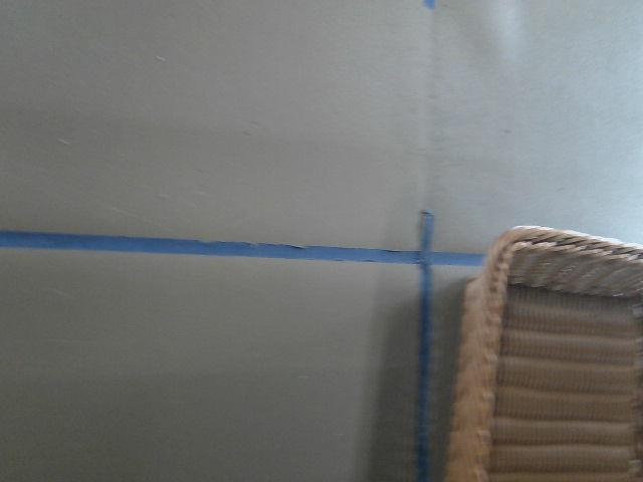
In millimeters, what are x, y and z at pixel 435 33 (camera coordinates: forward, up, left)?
(383, 173, -93)

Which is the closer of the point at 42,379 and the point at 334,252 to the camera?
the point at 42,379

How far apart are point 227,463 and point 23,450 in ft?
0.39

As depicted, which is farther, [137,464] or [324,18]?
[324,18]

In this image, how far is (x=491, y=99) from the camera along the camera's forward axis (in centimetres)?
39.5

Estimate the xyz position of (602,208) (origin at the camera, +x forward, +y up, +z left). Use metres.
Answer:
(0.423, 0.032, -0.254)

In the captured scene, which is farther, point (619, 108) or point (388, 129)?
point (619, 108)

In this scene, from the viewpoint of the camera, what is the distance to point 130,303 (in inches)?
11.52

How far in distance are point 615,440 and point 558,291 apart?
0.14 m

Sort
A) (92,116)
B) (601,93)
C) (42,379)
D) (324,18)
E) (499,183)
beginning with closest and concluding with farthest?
(42,379)
(92,116)
(324,18)
(499,183)
(601,93)

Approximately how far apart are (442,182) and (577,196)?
0.455 feet

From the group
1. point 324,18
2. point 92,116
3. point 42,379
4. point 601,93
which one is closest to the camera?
point 42,379

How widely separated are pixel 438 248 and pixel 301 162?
12.4 cm

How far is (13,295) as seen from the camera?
0.896 feet

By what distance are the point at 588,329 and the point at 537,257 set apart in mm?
118

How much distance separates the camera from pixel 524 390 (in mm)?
364

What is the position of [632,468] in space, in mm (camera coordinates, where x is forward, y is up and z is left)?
(389, -189, -261)

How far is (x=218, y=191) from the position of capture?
31.6 cm

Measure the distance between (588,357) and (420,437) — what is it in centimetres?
16.5

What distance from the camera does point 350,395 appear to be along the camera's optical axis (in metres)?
0.33

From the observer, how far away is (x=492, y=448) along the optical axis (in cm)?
34.8

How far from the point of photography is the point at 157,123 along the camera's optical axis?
308mm

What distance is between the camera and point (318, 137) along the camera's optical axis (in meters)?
0.34
